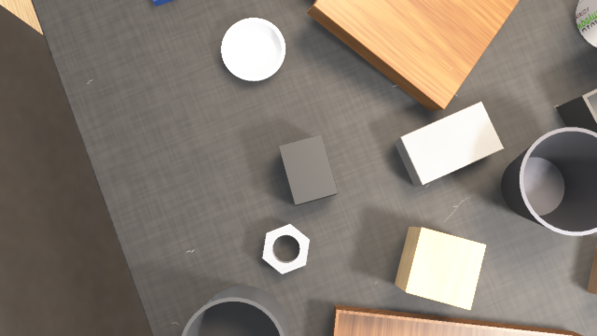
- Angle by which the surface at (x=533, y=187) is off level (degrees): 0 deg
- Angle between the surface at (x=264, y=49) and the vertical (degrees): 90 deg
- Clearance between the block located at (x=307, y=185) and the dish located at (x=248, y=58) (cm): 7 cm
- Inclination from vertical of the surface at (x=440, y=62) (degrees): 76 deg
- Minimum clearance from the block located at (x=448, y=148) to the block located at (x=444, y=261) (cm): 4 cm
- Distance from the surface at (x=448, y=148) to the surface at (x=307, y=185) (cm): 13 cm
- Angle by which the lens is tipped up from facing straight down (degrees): 5 deg
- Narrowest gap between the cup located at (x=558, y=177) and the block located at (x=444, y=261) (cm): 4 cm
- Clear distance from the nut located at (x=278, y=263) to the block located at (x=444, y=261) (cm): 8 cm
